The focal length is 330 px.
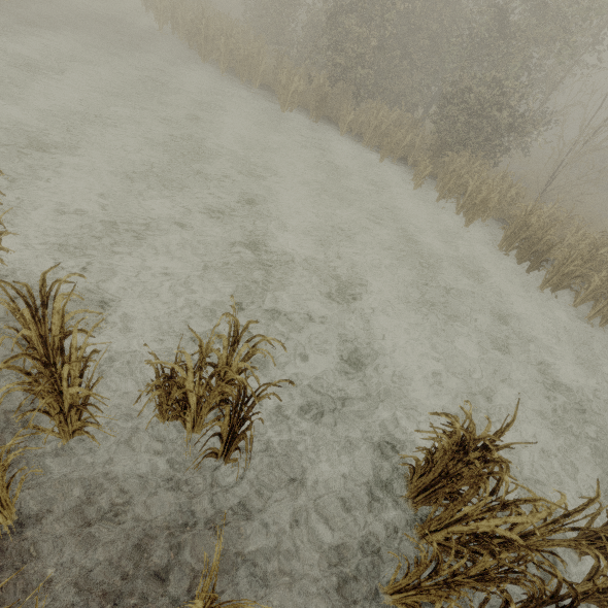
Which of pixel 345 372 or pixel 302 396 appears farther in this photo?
pixel 345 372

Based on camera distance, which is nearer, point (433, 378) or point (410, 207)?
point (433, 378)

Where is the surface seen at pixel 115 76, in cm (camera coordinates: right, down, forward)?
(-661, -800, 1176)

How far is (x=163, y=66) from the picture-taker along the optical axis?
569 inches

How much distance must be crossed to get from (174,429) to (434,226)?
35.1 feet

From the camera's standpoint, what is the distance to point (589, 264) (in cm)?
968

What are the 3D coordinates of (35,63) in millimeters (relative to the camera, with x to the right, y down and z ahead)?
(-8239, -7395, 10317)

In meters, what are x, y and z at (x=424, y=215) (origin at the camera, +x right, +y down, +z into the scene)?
(4.41, -3.23, 12.02)

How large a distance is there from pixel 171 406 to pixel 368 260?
20.3 feet

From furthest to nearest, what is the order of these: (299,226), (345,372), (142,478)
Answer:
(299,226) > (345,372) > (142,478)

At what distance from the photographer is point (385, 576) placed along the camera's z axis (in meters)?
3.59

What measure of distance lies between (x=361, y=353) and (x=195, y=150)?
783 centimetres

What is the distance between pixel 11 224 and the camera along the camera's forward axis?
5.51 m

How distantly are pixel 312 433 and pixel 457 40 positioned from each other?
773 inches

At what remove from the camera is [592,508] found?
16.8 ft

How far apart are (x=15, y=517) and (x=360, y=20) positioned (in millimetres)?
22132

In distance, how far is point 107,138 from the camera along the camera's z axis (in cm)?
858

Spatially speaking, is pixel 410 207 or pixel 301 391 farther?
pixel 410 207

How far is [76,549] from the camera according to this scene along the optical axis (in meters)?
2.98

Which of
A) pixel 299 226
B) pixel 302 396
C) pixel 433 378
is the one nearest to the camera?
pixel 302 396

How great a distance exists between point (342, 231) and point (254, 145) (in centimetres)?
510

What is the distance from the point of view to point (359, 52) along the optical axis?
15.4 metres

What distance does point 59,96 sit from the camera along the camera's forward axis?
934 cm
